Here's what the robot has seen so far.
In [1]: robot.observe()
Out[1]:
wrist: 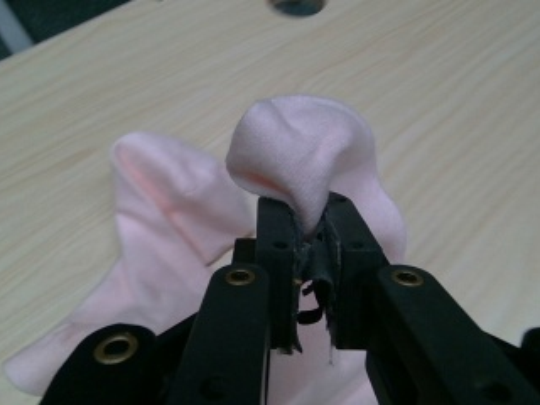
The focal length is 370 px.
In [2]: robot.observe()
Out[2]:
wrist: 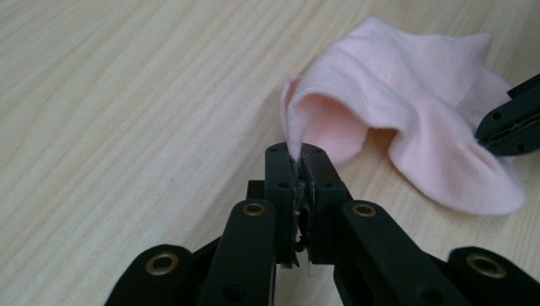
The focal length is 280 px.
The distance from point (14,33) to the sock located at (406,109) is 18.9 cm.
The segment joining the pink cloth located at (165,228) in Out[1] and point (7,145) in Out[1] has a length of 12.5 cm.
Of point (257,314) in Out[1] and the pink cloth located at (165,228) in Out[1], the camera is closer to point (257,314) in Out[1].
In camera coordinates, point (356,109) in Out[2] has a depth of 9.8 cm.
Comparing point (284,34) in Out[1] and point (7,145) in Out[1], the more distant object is point (284,34) in Out[1].
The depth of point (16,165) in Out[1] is 22.6 cm.
